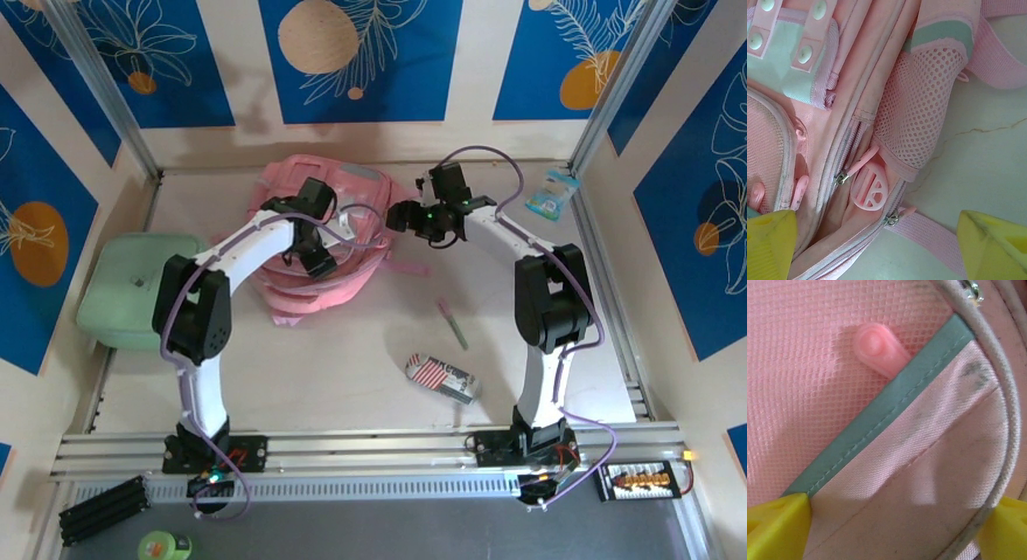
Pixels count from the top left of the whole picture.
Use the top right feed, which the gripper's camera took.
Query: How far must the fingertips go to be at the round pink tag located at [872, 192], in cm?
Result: 6.8 centimetres
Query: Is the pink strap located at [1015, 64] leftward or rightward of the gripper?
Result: right
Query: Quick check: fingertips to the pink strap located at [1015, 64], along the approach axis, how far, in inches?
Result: 3.4 inches
